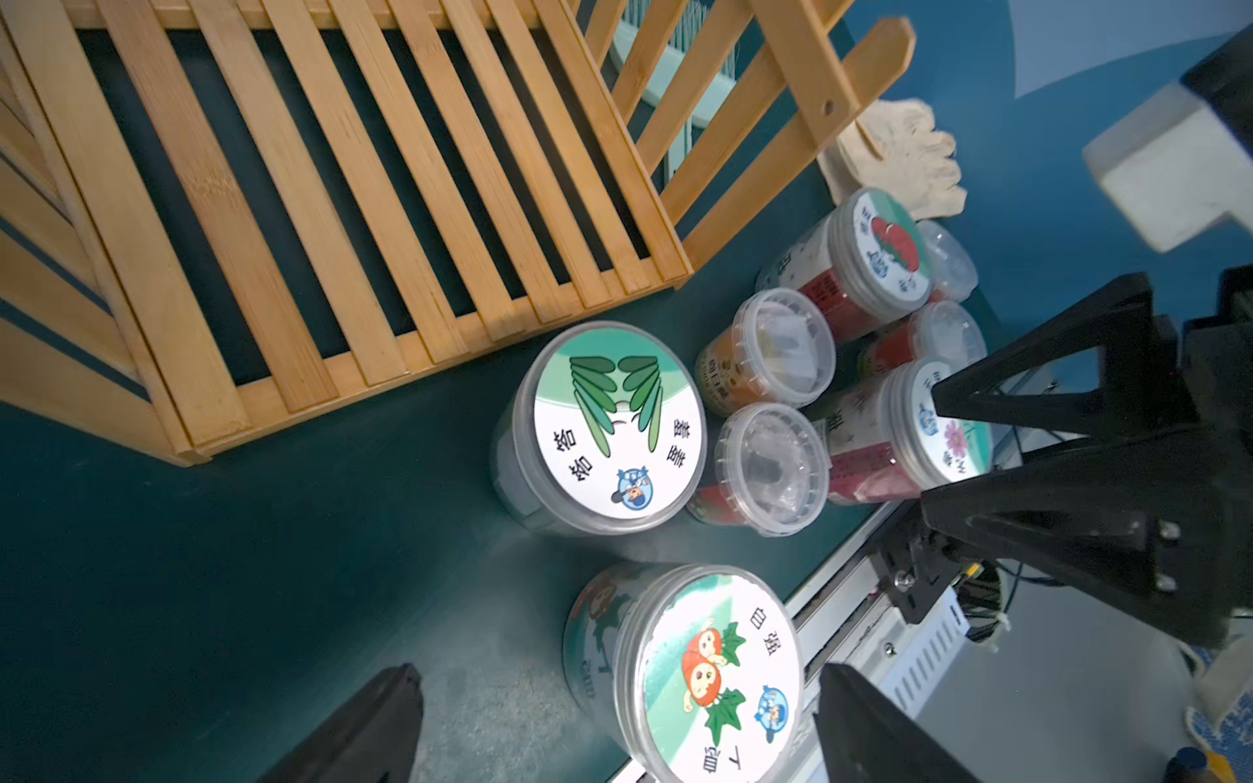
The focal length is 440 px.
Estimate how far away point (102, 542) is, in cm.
16.8
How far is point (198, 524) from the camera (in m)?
0.181
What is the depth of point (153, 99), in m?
0.192
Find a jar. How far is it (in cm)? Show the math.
Position in the image: (598, 442)
Opposite edges: (598, 322), (598, 534)
Span in pixels = 534 - 322 = 212 px
Actual span ≈ 8.1 cm
Distance from the camera = focal length × actual span / span in pixels = 440 × 8.1 / 212 = 16.8 cm
